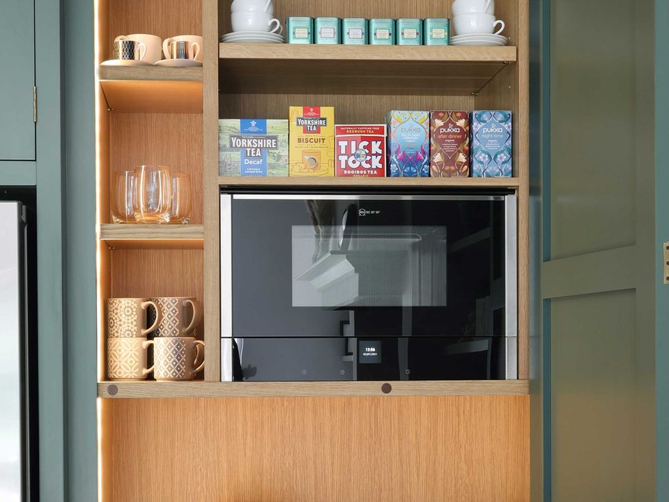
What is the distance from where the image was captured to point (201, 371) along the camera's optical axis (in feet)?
5.36

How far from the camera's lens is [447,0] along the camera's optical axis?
189 centimetres

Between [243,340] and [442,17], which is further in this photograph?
[442,17]

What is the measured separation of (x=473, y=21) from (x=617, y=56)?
0.50 m

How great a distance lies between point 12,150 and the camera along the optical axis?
1.46 meters

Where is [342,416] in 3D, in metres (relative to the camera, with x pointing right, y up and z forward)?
(0.02, -0.42, 1.88)

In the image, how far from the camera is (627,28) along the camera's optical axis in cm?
113

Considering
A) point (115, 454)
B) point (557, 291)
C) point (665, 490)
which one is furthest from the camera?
point (115, 454)

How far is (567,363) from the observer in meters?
1.37

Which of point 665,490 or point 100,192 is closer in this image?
point 665,490

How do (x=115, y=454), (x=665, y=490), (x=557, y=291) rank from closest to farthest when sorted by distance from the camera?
(x=665, y=490) → (x=557, y=291) → (x=115, y=454)

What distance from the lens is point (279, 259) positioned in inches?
60.4

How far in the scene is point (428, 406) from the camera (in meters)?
1.89

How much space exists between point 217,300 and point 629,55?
2.91 feet

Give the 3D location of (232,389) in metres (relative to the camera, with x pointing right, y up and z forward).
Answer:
(-0.21, -0.29, 1.52)

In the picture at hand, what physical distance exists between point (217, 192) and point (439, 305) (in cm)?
52

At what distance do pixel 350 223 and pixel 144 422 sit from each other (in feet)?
2.48

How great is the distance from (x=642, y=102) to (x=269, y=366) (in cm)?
86

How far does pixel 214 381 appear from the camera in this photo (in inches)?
59.9

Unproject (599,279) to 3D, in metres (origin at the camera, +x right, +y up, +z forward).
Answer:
(0.43, -0.05, 1.22)

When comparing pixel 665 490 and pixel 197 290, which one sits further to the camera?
pixel 197 290

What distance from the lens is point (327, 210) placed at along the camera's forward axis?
1.55 meters

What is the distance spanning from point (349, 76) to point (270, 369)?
691mm
